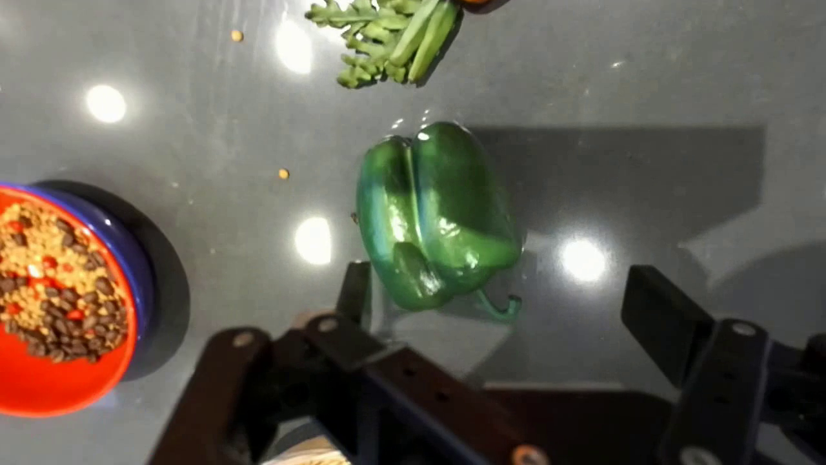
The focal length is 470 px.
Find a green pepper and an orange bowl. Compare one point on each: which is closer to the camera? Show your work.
Green pepper: at (432, 219), depth: about 20.5 cm
Orange bowl: at (48, 391), depth: about 29.3 cm
Comparison: 20.5 < 29.3
Closer: green pepper
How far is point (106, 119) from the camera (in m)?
0.278
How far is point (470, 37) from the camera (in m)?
0.253
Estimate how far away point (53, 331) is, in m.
0.304
